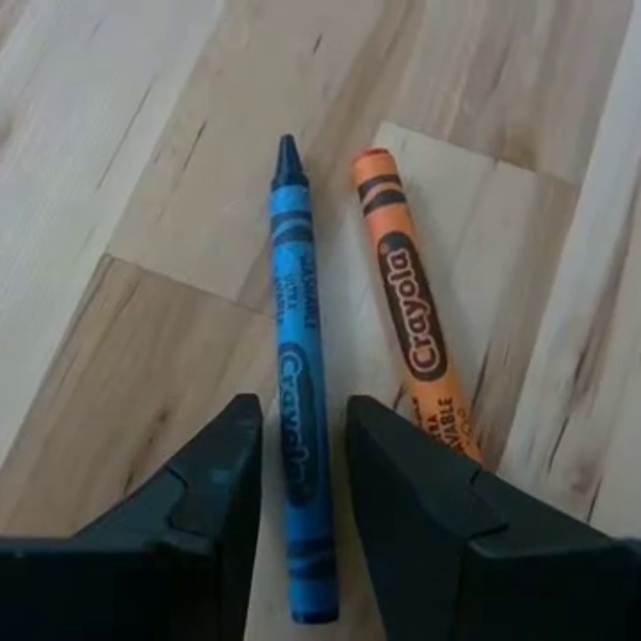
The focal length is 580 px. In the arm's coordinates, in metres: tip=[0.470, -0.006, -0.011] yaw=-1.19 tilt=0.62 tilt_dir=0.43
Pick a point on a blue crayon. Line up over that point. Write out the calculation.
Blue crayon: at (292, 339)
Where the gripper would land: (311, 425)
Error right in the picture ≈ -0.004 m
Error up in the picture ≈ 0.015 m
Picture right, in the arm's axes = (cos(yaw), sin(yaw)) = (cos(-1.19), sin(-1.19)) = (0.372, -0.928)
Picture up, in the arm's axes = (-sin(yaw), cos(yaw)) = (0.928, 0.372)
Move = error right · picture right + error up · picture up = -0.004 · (0.372, -0.928) + 0.015 · (0.928, 0.372) = (0.012, 0.009) m
Goal = tip + move = (0.470, -0.006) + (0.012, 0.009) = (0.482, 0.003) m
Distance to move = √(0.012² + 0.009²) = 0.015 m
Lined up already (within 0.02 m)? 0.015 < 0.02, so yes
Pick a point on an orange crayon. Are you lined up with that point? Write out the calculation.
Orange crayon: at (413, 321)
Where the gripper would land: (311, 425)
Error right in the picture ≈ 0.019 m
Error up in the picture ≈ 0.018 m
Picture right, in the arm's axes = (cos(yaw), sin(yaw)) = (cos(-1.19), sin(-1.19)) = (0.372, -0.928)
Picture up, in the arm's axes = (-sin(yaw), cos(yaw)) = (0.928, 0.372)
Move = error right · picture right + error up · picture up = 0.019 · (0.372, -0.928) + 0.018 · (0.928, 0.372) = (0.024, -0.011) m
Goal = tip + move = (0.470, -0.006) + (0.024, -0.011) = (0.494, -0.017) m
Distance to move = √(0.024² + (-0.011)²) = 0.026 m
Lined up (within 0.02 m)? 0.026 ≥ 0.02, so no
